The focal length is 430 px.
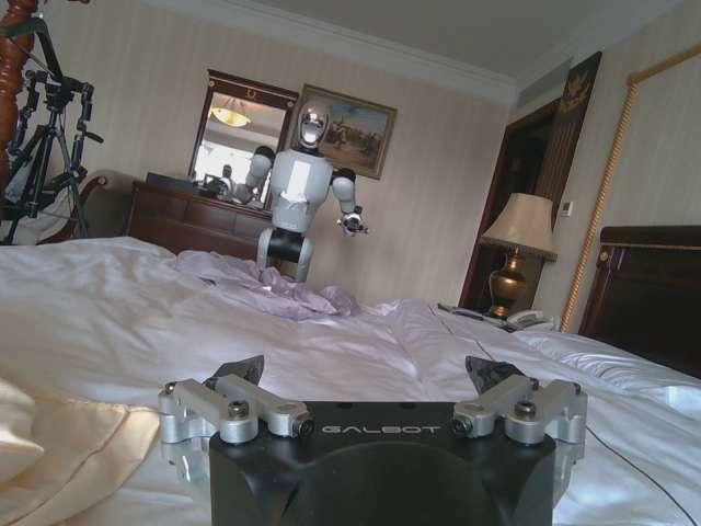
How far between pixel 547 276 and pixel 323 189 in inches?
56.27

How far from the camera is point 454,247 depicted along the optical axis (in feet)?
12.248

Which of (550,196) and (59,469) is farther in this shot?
(550,196)

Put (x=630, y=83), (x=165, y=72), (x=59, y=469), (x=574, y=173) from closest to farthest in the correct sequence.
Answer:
1. (x=59, y=469)
2. (x=630, y=83)
3. (x=574, y=173)
4. (x=165, y=72)

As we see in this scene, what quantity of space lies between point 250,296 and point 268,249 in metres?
1.005

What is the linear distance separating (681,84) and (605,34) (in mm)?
866

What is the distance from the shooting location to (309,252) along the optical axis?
7.164ft

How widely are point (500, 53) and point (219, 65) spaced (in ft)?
7.302

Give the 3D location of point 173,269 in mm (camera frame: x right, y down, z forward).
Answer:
(-535, 9, 1334)

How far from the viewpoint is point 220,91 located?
345.4 cm

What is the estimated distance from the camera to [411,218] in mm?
3698

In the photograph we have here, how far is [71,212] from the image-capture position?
2.765m

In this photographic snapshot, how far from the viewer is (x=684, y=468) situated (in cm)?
51.2

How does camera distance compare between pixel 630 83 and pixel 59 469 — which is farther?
pixel 630 83

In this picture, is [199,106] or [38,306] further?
[199,106]

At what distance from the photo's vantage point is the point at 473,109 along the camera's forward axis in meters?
3.647

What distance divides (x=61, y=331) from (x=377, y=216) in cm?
318.0

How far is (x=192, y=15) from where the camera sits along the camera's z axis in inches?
135.11

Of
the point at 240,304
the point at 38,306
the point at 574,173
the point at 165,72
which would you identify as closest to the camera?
the point at 38,306

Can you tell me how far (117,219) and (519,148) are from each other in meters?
3.201

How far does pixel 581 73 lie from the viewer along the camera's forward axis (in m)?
2.613

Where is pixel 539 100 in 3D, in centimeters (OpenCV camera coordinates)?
(144.6, -123.6, 317.2)

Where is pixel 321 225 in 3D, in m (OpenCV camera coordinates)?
(-0.203, -0.348, 3.663)
